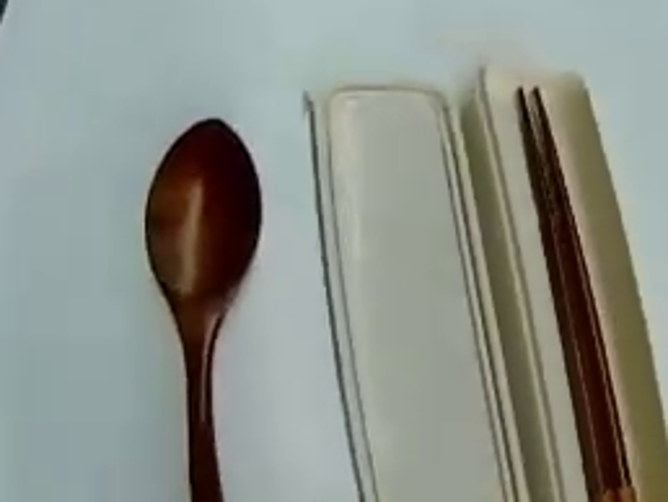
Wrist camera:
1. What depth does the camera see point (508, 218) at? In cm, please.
Close to 19.7 cm.
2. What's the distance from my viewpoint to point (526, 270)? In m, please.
0.191 m.
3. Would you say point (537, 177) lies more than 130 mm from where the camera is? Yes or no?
Yes.
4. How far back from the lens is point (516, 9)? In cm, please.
25.1 cm.
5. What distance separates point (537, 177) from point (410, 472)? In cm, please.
Looks like 12.5 cm.
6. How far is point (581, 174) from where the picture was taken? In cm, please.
I'd estimate 20.3 cm.
